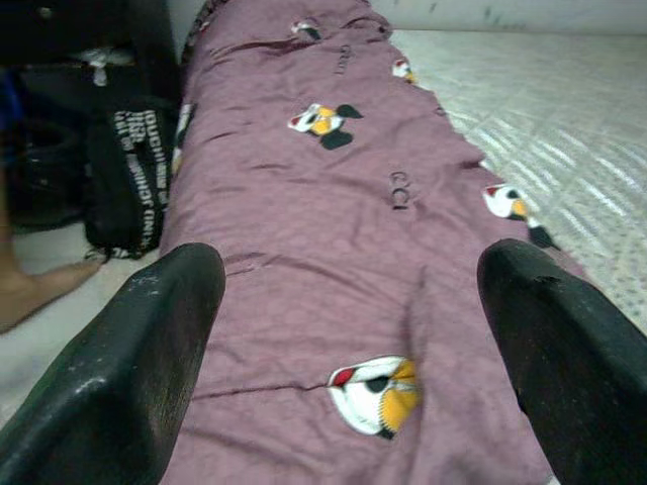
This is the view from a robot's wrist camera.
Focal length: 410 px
How far back from the lens is the point at (164, 43)?
(A) 41.1in (B) 25.4in
-> A
What's the straight distance from the point at (554, 401) over to the point at (580, 142)?
(A) 31.2in (B) 66.7in (C) 97.4in (D) 45.6in
-> A
Where along the depth axis is the point at (554, 401), counting from the camera?
(A) 2.8in (B) 1.0in (C) 1.9in (D) 1.4in
-> A
What's the z-distance of the point at (328, 290) from the camera?
(A) 32.1in (B) 15.6in
-> B
What's the z-distance of the point at (199, 438) from the camera?
(A) 18.0in (B) 7.3in (C) 11.4in
-> C
Of the point at (454, 207) and the point at (580, 142), which lies nearer to the camera?
(A) the point at (454, 207) (B) the point at (580, 142)
-> A
What distance separates the point at (570, 76) from the camera?
(A) 26.6in (B) 57.8in (C) 39.2in
-> C
Any idea how far the point at (570, 76) is from the point at (199, 438)?
(A) 93.4in (B) 44.2in
-> B
